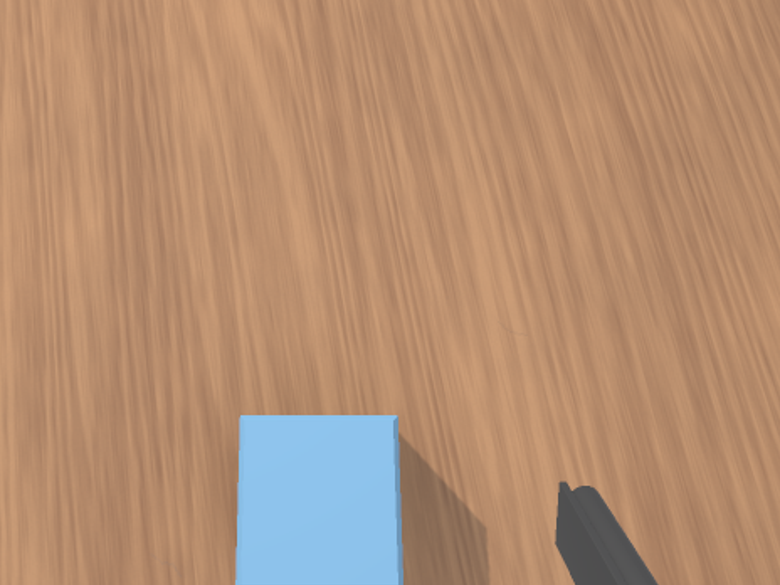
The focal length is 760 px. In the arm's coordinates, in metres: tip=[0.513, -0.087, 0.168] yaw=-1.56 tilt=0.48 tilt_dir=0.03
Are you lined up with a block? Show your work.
Block: pixel (320, 503)
Going straight down, the gripper lands at: (273, 472)
Gap right in the image ≈ 0.012 m
Gap up in the image ≈ -0.007 m
Image right, in the arm's axes = (cos(yaw), sin(yaw)) = (cos(-1.56), sin(-1.56)) = (0.011, -1.000)
Image up, in the arm's axes = (-sin(yaw), cos(yaw)) = (1.000, 0.011)
Move = gap right * image right + gap up * image up = 0.012 * (0.011, -1.000) + (-0.007) * (1.000, 0.011) = (-0.007, -0.012) m
Goal = tip + move = (0.513, -0.087) + (-0.007, -0.012) = (0.506, -0.099) m
Length of the move = sqrt((-0.007)^2 + (-0.012)^2) = 0.014 m
Lined up (within 0.02 m)? 0.014 < 0.02, so yes
